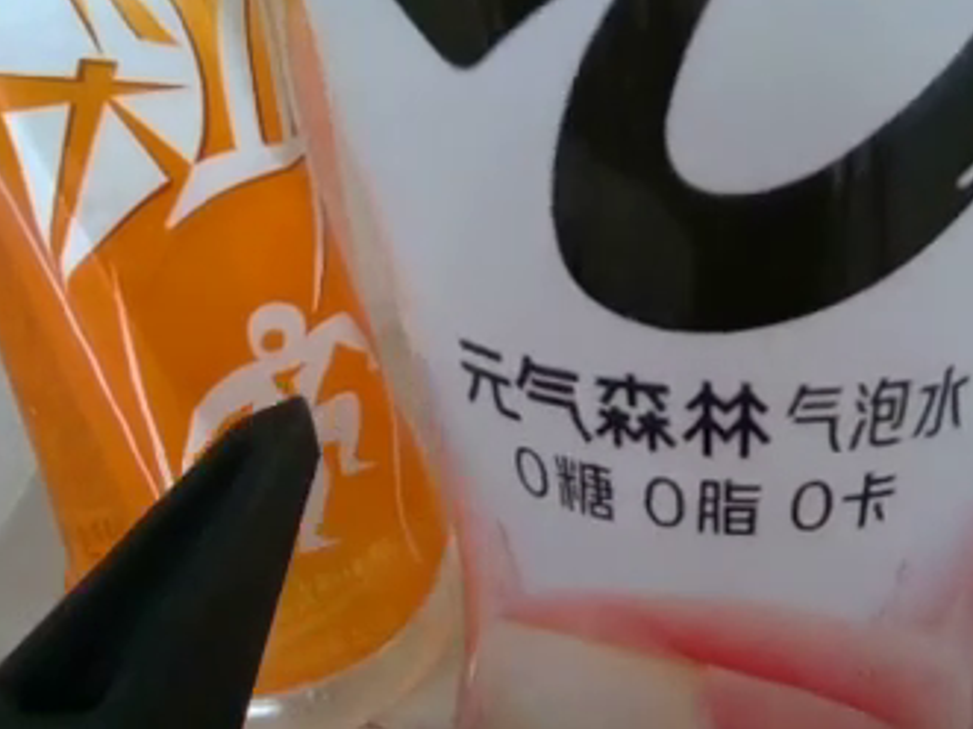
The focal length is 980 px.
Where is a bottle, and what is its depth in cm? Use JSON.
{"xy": [83, 63], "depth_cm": 11.5}
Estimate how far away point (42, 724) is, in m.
0.073
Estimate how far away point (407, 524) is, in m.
0.178
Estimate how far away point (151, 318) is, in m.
0.134
